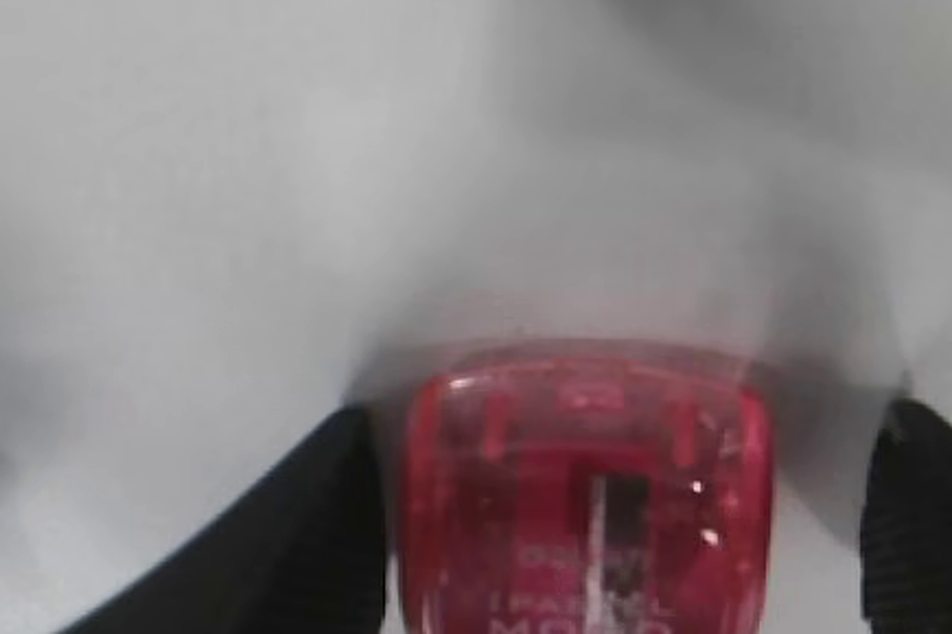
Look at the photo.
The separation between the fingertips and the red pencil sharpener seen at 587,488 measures 1.9 centimeters.
